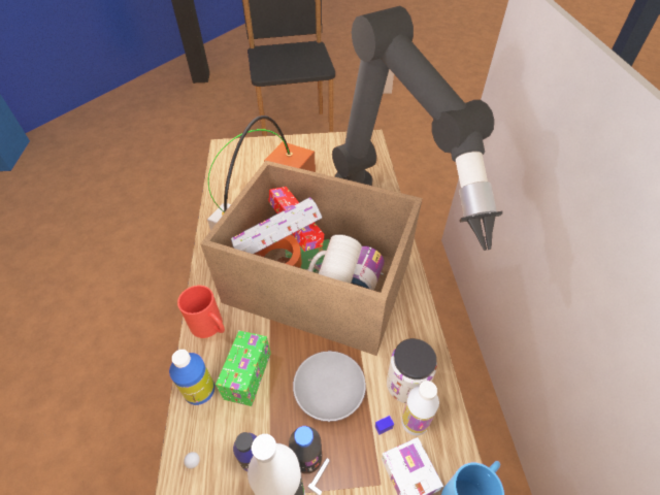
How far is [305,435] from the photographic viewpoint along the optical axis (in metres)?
0.72

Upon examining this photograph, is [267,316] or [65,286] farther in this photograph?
[65,286]

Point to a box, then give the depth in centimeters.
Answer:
(277, 227), 92.5 centimeters

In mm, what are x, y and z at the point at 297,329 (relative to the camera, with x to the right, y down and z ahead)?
(-76, 192, 1004)

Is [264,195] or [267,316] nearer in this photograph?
[267,316]

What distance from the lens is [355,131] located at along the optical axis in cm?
112.6

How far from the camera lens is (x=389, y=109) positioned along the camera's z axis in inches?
111.10

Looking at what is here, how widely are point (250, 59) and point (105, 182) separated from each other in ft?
3.41

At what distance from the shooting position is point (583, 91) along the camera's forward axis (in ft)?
3.17

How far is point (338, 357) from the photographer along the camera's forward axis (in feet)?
3.02

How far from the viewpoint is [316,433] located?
29.68 inches

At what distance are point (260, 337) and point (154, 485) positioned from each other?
0.85 m

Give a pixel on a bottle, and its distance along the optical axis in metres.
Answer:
(273, 469), 0.581 metres

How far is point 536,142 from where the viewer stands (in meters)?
1.17

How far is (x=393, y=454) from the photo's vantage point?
0.79 metres

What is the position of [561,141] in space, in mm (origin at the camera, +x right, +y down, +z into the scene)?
(574, -262, 1060)

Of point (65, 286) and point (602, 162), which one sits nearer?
point (602, 162)

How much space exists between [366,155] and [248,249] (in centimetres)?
48.7

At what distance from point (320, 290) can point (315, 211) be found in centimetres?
18.5
